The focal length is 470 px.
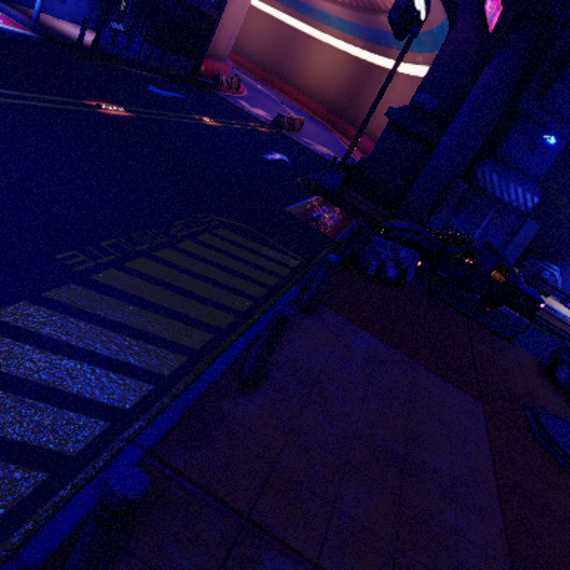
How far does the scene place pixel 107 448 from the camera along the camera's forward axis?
170 inches

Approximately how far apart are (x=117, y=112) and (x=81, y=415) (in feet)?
38.8

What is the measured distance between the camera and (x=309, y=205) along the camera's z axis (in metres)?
15.6

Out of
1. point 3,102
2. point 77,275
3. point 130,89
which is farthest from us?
point 130,89

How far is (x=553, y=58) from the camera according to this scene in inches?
695

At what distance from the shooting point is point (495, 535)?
17.7 ft

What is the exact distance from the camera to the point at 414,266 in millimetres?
12053

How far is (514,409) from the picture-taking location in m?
8.72

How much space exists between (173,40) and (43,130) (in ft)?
54.7

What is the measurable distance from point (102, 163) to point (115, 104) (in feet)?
19.2

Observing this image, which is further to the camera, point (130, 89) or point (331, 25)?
point (331, 25)

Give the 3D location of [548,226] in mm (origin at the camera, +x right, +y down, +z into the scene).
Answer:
(12940, -2890, 22256)

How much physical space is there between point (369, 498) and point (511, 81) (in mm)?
19643

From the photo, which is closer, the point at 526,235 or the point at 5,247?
the point at 5,247

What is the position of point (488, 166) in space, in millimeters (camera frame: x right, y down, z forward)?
(8686, -5095, 19468)

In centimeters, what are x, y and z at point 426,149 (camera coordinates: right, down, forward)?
(668, -640, 2168)

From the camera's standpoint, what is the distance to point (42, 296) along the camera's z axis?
5656mm

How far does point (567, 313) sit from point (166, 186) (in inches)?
743

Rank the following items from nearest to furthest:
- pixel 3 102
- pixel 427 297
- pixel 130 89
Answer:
1. pixel 3 102
2. pixel 427 297
3. pixel 130 89

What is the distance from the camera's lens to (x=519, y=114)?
19367 millimetres

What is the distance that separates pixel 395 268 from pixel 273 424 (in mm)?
7398

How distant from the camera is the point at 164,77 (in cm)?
2428

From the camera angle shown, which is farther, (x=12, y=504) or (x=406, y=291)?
(x=406, y=291)
